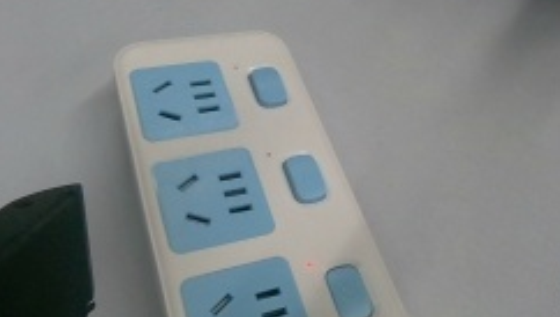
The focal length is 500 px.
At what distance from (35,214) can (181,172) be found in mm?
94

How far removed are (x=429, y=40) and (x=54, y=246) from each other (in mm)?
242

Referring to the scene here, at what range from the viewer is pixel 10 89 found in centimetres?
21.1

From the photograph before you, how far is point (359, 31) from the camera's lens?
0.267m

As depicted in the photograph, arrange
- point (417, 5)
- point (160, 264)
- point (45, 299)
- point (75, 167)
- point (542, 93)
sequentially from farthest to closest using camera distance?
point (417, 5) > point (542, 93) > point (75, 167) > point (160, 264) > point (45, 299)

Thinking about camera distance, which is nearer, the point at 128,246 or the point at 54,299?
the point at 54,299

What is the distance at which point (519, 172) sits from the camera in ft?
0.763

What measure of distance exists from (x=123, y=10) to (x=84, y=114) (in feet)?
0.214

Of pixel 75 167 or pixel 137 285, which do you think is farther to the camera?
pixel 75 167

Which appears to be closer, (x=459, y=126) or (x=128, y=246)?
(x=128, y=246)

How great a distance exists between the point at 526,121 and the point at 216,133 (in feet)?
0.537

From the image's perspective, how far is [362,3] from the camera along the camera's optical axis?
280 mm

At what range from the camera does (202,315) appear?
143 millimetres

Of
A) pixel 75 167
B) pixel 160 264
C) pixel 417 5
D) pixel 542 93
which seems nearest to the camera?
pixel 160 264

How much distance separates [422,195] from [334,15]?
11.2cm

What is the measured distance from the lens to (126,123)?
0.578ft

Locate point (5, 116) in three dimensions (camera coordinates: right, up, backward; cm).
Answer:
(-11.1, 1.7, -20.4)

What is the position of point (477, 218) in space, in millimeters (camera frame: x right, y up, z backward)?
(85, -26, -214)

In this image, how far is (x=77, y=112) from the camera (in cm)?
21.1

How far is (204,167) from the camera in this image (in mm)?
170

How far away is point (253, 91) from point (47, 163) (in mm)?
85

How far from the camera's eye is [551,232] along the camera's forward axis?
0.711 feet

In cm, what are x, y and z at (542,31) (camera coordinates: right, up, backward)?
(15.4, 7.5, -29.4)
